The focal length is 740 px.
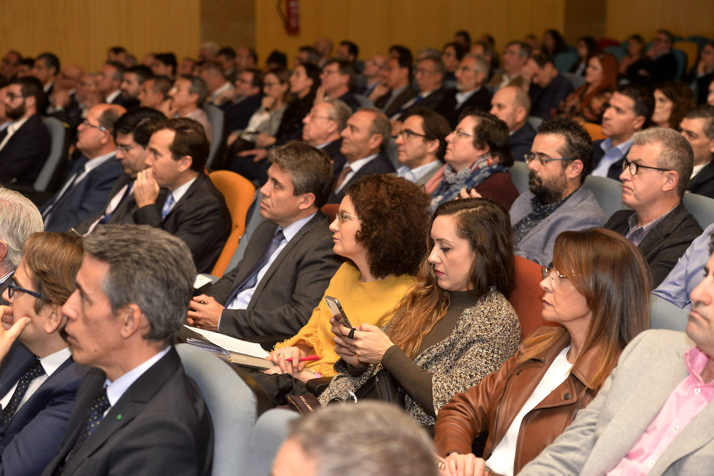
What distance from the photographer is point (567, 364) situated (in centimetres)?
191

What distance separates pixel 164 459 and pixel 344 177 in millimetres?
3526

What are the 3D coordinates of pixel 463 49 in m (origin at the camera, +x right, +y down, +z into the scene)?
(1.47, -2.62, 10.23)

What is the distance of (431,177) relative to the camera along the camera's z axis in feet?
13.9

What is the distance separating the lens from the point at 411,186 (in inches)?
104

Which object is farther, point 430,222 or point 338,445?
point 430,222

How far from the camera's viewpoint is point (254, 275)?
10.7 ft

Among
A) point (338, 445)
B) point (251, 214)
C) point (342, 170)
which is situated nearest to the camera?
point (338, 445)

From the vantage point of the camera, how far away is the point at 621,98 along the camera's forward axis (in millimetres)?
4668

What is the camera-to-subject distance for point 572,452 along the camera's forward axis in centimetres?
165

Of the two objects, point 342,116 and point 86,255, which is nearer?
point 86,255

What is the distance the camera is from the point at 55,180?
17.8 ft

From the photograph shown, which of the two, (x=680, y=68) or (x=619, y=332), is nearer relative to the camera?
(x=619, y=332)

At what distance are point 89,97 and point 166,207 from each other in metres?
5.00

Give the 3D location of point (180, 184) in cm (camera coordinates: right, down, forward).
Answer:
(-95, -29, 395)

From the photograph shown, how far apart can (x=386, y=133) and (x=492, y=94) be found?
2.94 meters

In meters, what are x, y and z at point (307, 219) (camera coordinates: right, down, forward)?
(-0.22, -0.08, 3.24)

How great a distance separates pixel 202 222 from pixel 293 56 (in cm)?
988

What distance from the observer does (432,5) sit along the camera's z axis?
13.0m

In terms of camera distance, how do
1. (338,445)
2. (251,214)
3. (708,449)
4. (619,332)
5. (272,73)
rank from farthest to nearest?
(272,73) > (251,214) > (619,332) > (708,449) > (338,445)

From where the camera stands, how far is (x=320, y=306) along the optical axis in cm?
280

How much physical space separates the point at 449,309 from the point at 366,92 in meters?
7.63

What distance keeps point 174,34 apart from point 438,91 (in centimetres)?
618
